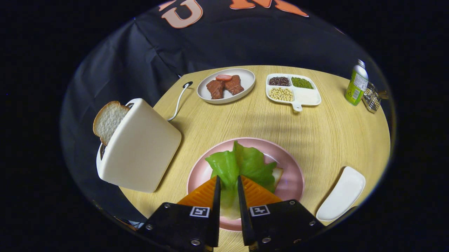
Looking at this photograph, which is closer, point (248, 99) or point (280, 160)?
point (280, 160)

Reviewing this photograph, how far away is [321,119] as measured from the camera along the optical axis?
0.695 ft

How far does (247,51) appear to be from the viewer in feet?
1.545

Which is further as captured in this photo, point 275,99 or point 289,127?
point 275,99

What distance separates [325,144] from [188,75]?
0.764 metres

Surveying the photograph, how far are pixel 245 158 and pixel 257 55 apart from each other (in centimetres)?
60.8

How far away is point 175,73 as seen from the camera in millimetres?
797

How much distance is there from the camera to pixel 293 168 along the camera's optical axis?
0.521ft

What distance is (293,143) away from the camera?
20.9 centimetres

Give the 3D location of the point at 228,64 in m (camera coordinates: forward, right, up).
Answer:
(0.619, 0.007, 0.483)

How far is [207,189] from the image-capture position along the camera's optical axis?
0.107 meters

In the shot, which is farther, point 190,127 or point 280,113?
point 190,127

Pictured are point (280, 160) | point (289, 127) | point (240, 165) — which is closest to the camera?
point (240, 165)

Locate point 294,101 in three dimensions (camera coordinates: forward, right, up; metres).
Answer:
(0.242, 0.167, 0.081)

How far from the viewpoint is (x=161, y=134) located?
223mm

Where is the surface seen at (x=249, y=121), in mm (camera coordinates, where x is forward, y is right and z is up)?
(273, 52, 25)

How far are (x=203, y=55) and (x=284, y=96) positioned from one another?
26.50 inches

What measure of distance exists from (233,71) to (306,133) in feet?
1.242

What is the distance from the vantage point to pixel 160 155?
0.744ft

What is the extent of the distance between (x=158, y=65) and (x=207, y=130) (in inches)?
34.02

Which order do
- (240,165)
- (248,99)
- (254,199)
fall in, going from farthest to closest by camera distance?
(248,99) → (240,165) → (254,199)

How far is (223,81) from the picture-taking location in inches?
14.25

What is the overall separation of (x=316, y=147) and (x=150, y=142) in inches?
13.54
